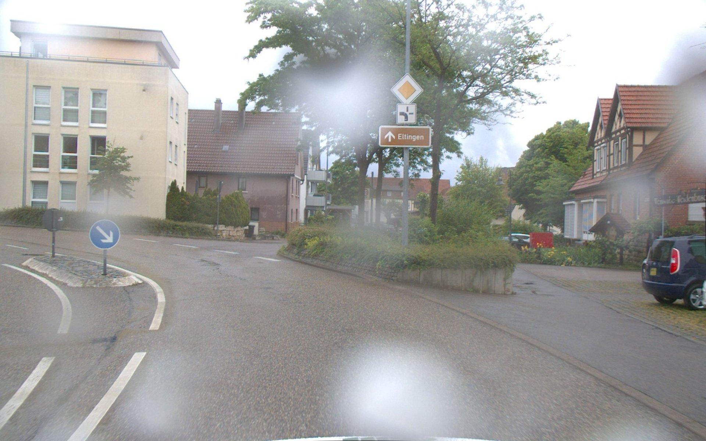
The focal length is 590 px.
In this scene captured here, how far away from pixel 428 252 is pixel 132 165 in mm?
27977

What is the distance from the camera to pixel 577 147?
158 feet

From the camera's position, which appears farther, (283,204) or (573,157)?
(573,157)

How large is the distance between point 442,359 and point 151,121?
3449 centimetres

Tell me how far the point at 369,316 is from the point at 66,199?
33301 mm

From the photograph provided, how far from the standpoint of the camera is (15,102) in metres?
36.1

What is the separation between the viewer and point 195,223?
34.1 meters

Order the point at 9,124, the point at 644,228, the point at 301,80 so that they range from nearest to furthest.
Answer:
the point at 301,80, the point at 644,228, the point at 9,124

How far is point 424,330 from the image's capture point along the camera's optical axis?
800cm

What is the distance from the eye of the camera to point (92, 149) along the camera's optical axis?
37.1 meters

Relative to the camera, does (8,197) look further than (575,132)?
No

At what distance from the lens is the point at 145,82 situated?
1462 inches

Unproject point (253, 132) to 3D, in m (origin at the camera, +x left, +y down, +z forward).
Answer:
(9.29, -7.12, 52.58)

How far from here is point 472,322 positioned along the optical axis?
28.2 ft

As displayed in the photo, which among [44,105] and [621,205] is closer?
[621,205]

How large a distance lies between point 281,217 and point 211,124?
10.7 metres

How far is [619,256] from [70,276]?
85.6 ft

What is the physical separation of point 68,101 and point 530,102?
1181 inches

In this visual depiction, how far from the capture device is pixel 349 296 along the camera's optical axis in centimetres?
1108

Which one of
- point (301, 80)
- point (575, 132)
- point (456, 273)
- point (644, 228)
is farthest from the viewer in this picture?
point (575, 132)

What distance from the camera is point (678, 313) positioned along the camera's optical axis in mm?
12217

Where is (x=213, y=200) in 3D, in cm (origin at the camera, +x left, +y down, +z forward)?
(944, -104, 3843)

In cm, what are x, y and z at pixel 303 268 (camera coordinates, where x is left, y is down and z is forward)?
(151, 134, 1612)
